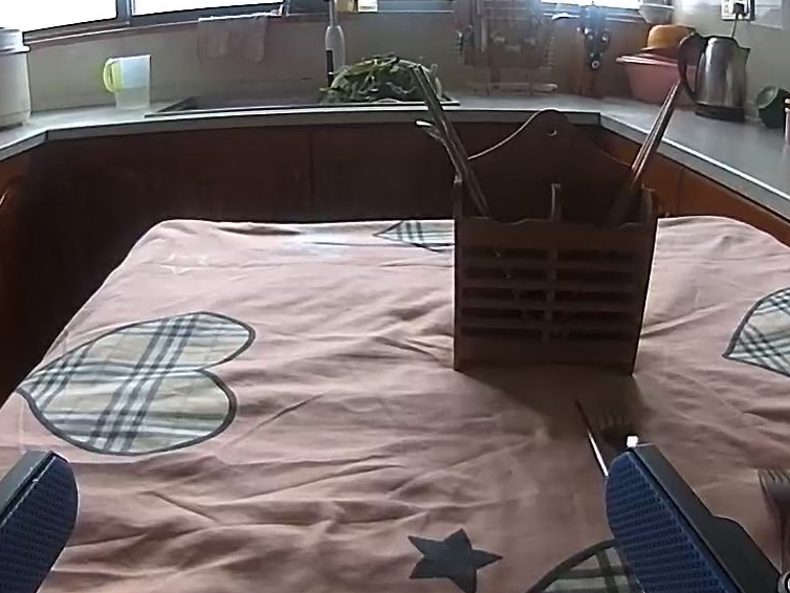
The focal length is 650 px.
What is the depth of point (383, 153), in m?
1.55
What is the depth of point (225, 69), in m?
2.01
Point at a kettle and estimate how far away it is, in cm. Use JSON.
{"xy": [718, 90], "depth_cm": 144.1}
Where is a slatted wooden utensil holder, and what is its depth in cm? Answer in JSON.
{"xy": [549, 289], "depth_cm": 44.2}
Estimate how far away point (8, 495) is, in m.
0.09
